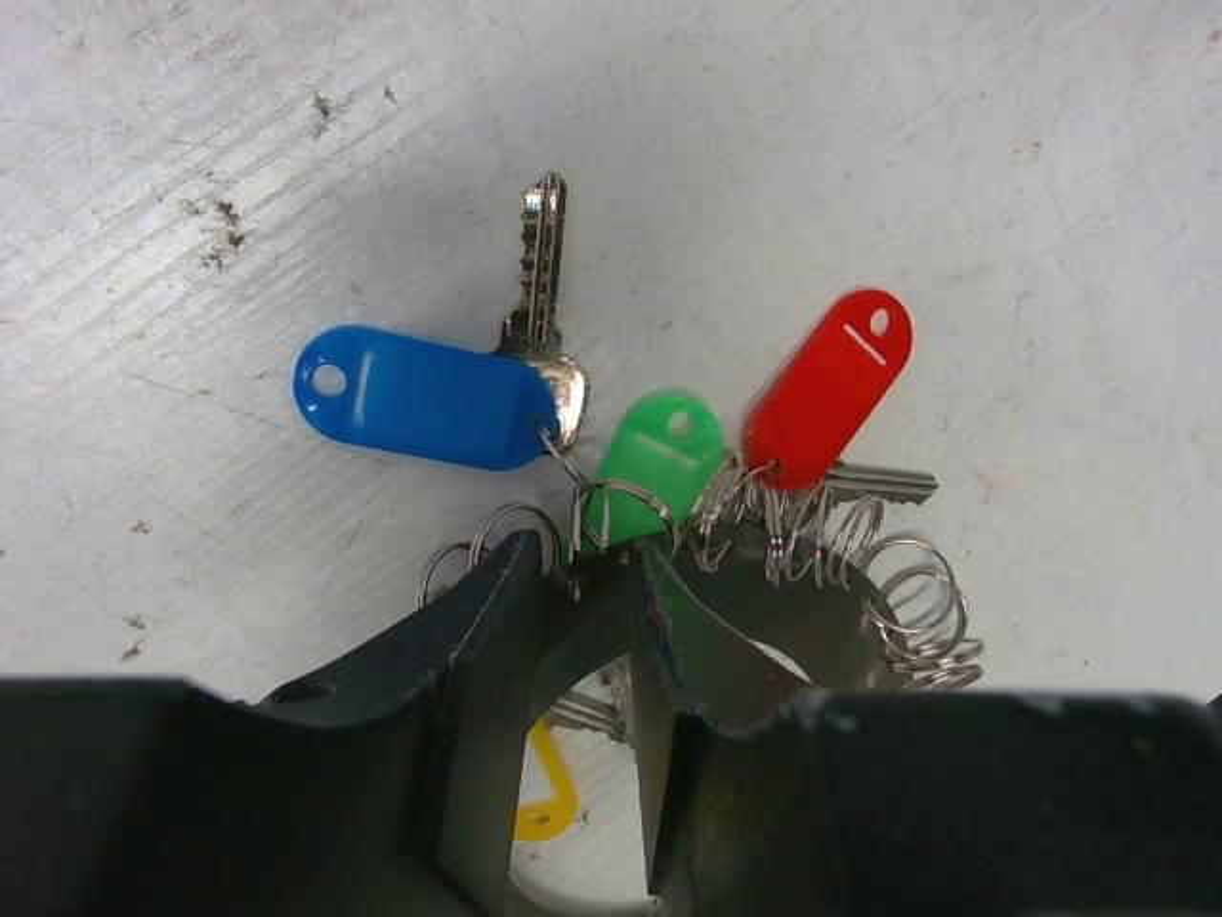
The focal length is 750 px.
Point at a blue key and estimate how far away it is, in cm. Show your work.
Location: (379, 390)
Edges: (297, 371), (558, 429)
Span in the image = sqrt((558 - 297)^2 + (429 - 371)^2) = 267 px
True span: about 4.9 cm
Distance from the camera = focal length * true span / span in the image = 750 * 4.9 / 267 = 13.8 cm
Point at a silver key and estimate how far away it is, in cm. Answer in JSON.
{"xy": [850, 482], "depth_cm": 17.3}
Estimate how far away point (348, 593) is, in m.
0.15
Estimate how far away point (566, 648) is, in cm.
16.0
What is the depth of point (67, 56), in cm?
11.3
